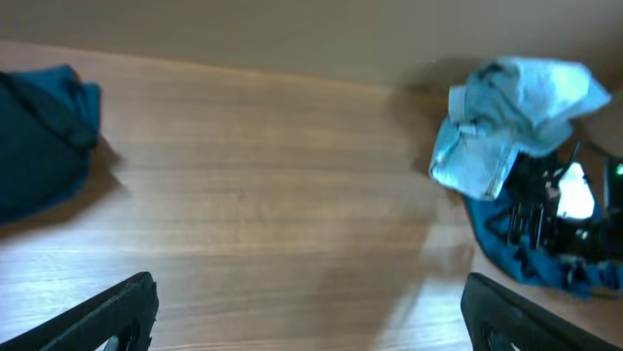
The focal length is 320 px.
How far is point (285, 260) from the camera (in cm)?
49.7
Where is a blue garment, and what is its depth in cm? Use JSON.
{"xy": [56, 81], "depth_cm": 48.2}
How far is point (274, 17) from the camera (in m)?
0.544
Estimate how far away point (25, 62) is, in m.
0.536
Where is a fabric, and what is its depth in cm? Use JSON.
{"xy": [518, 101], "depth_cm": 56.1}
